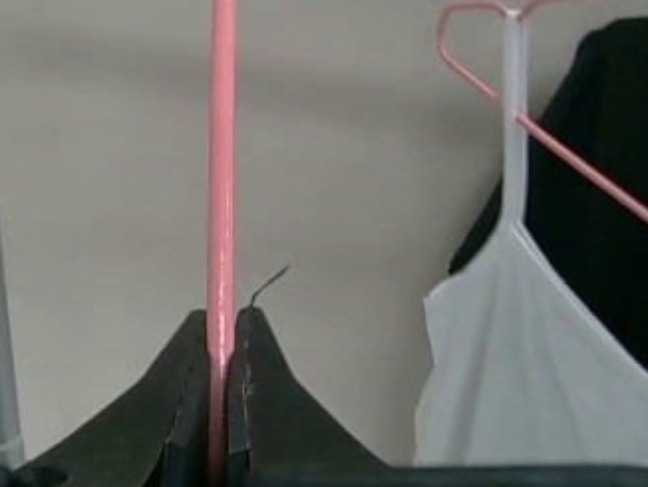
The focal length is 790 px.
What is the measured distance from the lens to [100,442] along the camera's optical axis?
8.4 centimetres

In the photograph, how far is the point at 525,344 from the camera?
0.43 meters

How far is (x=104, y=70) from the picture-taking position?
52.9 cm

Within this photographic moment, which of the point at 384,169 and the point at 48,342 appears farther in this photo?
the point at 48,342

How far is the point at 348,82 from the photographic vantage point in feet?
1.71

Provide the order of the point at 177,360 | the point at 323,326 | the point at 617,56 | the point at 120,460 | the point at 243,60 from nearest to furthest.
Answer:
the point at 120,460
the point at 177,360
the point at 617,56
the point at 243,60
the point at 323,326

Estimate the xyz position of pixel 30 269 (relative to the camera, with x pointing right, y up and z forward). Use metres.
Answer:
(-0.240, -0.021, 0.626)

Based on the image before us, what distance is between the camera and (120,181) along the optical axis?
22.66 inches

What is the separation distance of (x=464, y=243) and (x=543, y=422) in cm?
15.6

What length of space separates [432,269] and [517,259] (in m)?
0.18

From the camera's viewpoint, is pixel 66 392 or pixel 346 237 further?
pixel 66 392

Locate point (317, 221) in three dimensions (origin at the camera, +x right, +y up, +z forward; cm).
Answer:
(-0.6, 1.6, 58.2)

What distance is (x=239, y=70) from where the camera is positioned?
0.52 metres

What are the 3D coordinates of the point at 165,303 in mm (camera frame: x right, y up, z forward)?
(-129, -48, 633)

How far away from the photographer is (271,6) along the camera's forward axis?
1.635ft

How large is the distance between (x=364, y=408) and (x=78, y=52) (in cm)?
37.0

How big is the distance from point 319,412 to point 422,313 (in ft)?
1.74

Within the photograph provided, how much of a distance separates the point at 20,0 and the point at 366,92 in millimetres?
240

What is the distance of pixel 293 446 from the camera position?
8.3 centimetres

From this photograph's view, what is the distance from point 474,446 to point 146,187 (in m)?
0.29

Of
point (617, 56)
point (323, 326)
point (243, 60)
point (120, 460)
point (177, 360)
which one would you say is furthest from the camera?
point (323, 326)

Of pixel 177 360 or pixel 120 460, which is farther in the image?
pixel 177 360

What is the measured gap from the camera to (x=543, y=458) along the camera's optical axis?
42.7cm
